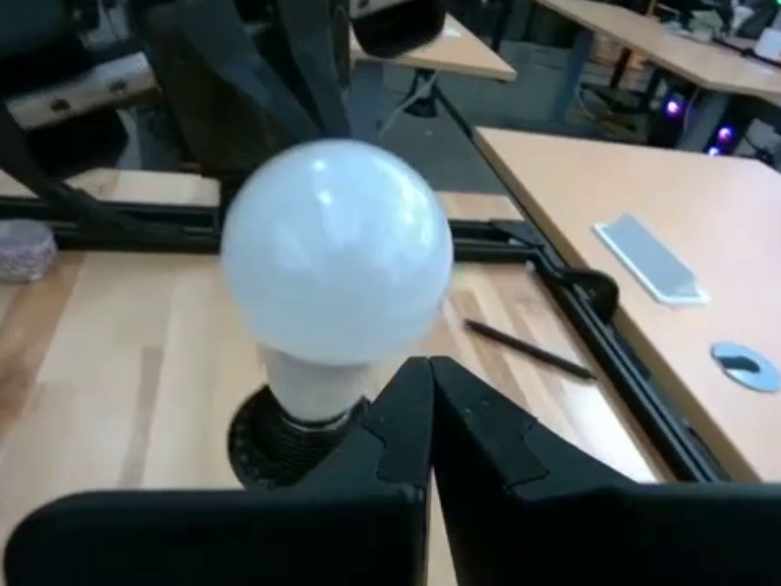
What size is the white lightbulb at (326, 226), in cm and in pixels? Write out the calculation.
True span ≈ 5.5 cm
Edges: (294, 149), (381, 358)
Span in the image = √((381 − 294)² + (358 − 149)²) = 226 px
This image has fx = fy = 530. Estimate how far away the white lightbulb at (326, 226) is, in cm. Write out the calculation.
Depth = focal length × true span / span in the image = 530 × 5.5 / 226 = 12.9 cm
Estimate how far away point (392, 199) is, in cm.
12.6
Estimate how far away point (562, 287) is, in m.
0.616
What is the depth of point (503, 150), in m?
0.956
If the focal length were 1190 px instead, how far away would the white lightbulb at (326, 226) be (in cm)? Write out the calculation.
Depth = focal length × true span / span in the image = 1190 × 5.5 / 226 = 29.0 cm
